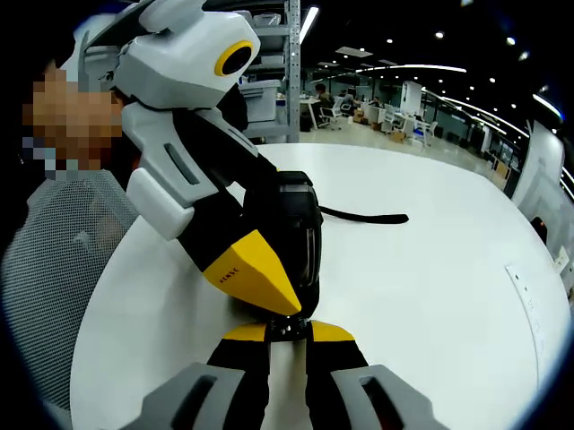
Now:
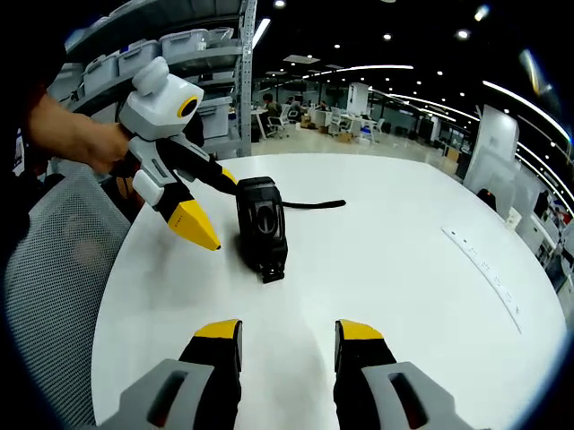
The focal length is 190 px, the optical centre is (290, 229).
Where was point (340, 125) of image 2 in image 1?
[393, 124]
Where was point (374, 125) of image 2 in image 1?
[427, 128]
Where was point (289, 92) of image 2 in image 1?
[342, 85]
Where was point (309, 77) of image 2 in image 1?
[363, 71]
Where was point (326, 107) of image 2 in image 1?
[379, 104]
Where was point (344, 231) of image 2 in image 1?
[404, 265]
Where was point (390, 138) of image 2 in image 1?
[442, 143]
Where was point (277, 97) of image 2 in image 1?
[330, 88]
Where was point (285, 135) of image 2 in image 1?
[337, 128]
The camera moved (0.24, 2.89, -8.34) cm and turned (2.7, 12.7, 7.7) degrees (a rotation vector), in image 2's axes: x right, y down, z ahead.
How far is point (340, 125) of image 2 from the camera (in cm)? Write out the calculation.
Match in image 1: (393, 124)
Lens distortion: too large to triangulate
Estimated depth ≈ 419.6 cm
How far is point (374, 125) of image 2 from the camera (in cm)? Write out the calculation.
Match in image 1: (427, 128)
Lens distortion: too large to triangulate
Estimated depth ≈ 445.9 cm
